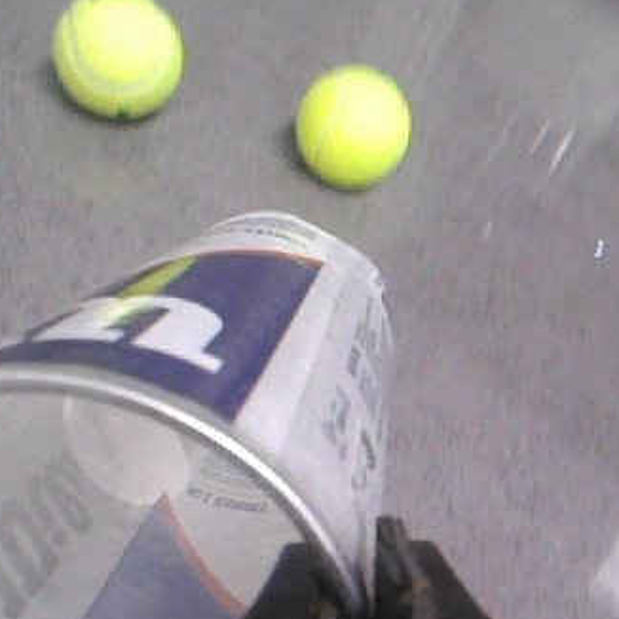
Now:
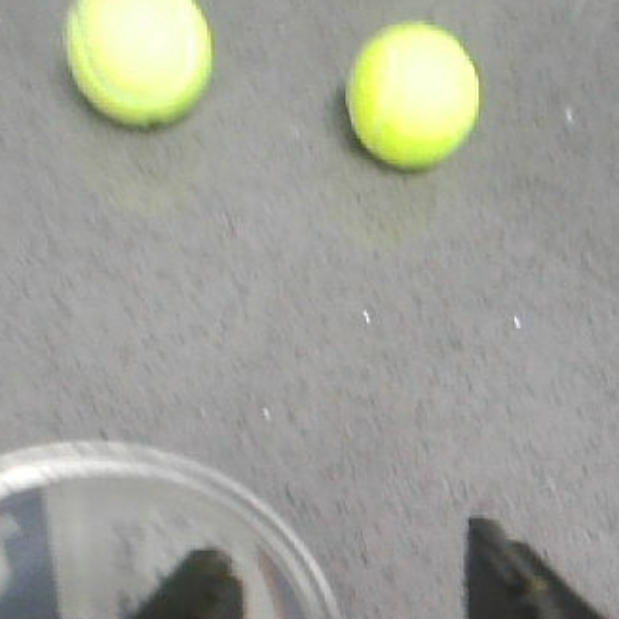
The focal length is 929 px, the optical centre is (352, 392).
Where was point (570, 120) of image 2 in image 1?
[485, 178]
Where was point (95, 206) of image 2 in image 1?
[62, 171]
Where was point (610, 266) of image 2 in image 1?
[514, 288]
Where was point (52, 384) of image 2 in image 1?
[5, 298]
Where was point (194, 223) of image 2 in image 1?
[150, 198]
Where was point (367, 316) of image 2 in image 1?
hidden
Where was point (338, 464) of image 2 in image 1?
hidden
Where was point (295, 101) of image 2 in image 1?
[248, 125]
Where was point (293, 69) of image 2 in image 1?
[248, 102]
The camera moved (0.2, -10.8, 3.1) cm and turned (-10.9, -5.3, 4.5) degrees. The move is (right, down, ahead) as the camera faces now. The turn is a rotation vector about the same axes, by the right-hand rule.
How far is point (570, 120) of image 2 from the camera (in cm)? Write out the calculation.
In image 1: (485, 178)
Lens distortion: small
Without the rotation = (485, 178) rotated by (10.9, 5.3, -4.5) degrees = (560, -39)
Parallax in y = -39 - 120 = -159 px
Pixels from centre = -39 - 392 = -431 px
Depth = (focal length · move down - pixels from centre · move ahead) / parallax = (929 · (-10.8) - (-431) · 3.1) / (-159) = (-10033.2 - (-1336.1)) / (-159) = -8697.1 / (-159) = 54.7 cm
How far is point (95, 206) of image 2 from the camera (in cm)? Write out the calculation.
In image 1: (62, 171)
Lens distortion: small
Without the rotation = (62, 171) rotated by (10.9, 5.3, -4.5) degrees = (115, 3)
Parallax in y = 3 - 206 = -203 px
Pixels from centre = 3 - 392 = -389 px
Depth = (focal length · move down - pixels from centre · move ahead) / parallax = (929 · (-10.8) - (-389) · 3.1) / (-203) = (-10033.2 - (-1205.9)) / (-203) = -8827.3 / (-203) = 43.5 cm
